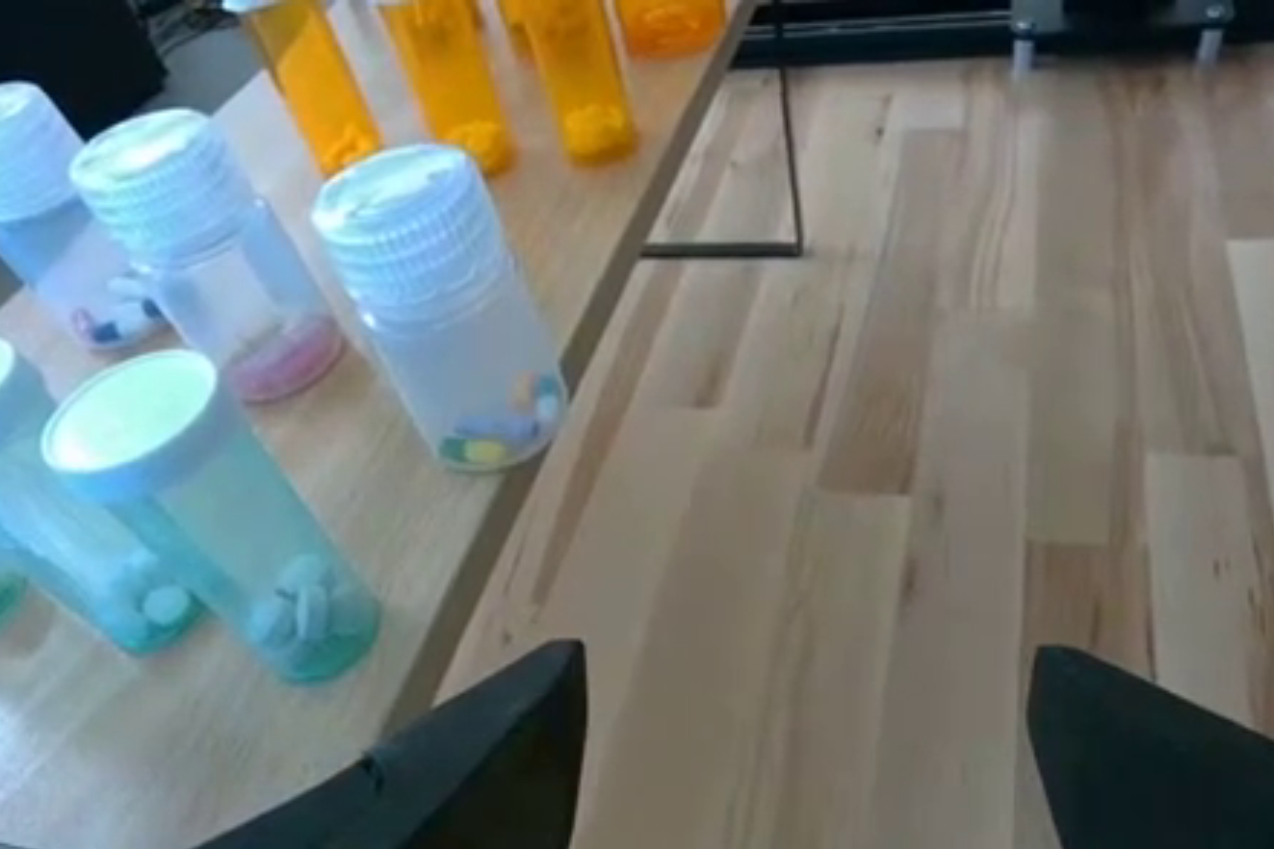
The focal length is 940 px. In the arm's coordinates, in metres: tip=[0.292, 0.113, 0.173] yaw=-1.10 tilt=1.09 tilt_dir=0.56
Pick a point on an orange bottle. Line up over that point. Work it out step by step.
Orange bottle: pixel (443, 82)
Where the gripper would land: below the picture
Gap right in the picture ≈ -0.102 m
Gap up in the picture ≈ 0.220 m
Picture right, in the arm's axes = (cos(yaw), sin(yaw)) = (cos(-1.10), sin(-1.10)) = (0.454, -0.891)
Picture up, in the arm's axes = (-sin(yaw), cos(yaw)) = (0.891, 0.454)
Move = gap right · picture right + gap up · picture up = -0.102 · (0.454, -0.891) + 0.220 · (0.891, 0.454) = (0.150, 0.191) m
New position = tip + move = (0.292, 0.113) + (0.150, 0.191) = (0.442, 0.304) m
Length of the move = √(0.150² + 0.191²) = 0.243 m
Lined up to begin with (within 0.02 m)? 0.243 ≥ 0.02, so no
